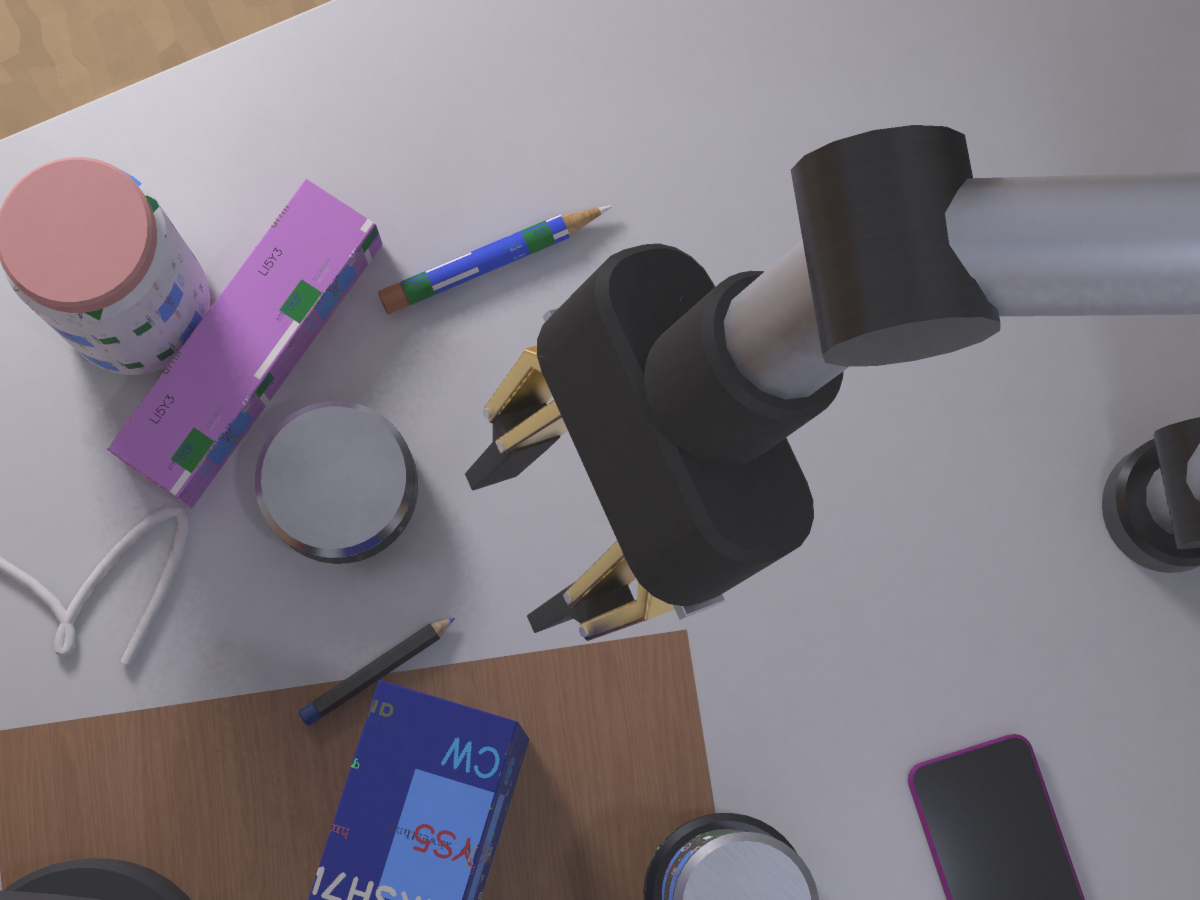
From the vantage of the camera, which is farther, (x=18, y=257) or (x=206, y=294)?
(x=206, y=294)

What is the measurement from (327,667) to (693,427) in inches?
17.00

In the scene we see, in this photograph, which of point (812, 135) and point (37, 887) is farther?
point (812, 135)

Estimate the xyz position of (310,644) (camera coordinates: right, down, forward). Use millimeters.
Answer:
(-157, 105, 1025)

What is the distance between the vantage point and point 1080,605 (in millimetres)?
1035

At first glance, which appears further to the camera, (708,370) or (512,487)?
(512,487)

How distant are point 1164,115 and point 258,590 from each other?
0.579 metres

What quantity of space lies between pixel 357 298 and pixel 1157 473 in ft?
1.461

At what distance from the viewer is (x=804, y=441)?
3.444 ft

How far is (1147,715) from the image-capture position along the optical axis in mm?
1024

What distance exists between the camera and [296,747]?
101.5cm

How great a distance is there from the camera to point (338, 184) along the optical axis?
1074mm

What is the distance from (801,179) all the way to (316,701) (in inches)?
20.81

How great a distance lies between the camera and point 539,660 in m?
1.025

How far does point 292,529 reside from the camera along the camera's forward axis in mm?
1002

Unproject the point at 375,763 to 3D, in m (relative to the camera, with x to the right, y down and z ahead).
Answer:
(-0.096, 0.134, 0.810)

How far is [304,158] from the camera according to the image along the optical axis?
1.077m
